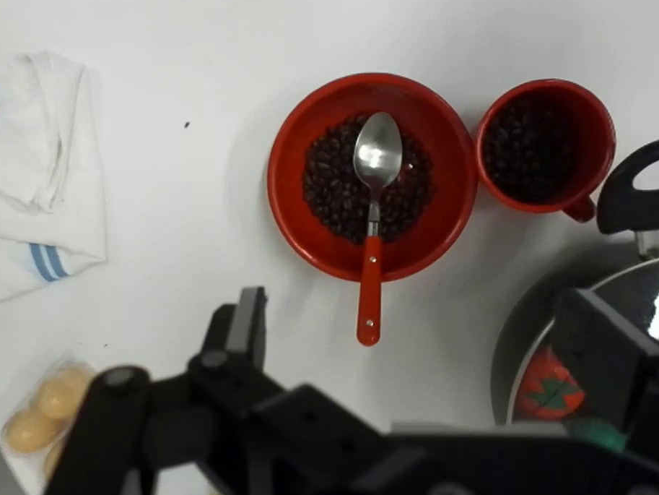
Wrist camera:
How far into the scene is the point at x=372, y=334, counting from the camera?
38.9 centimetres
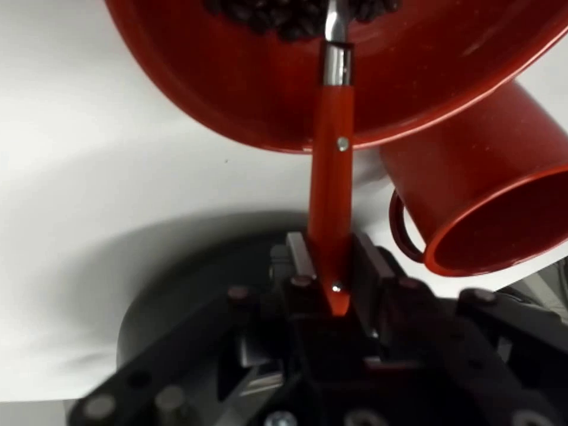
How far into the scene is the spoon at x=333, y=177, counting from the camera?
15.3 centimetres
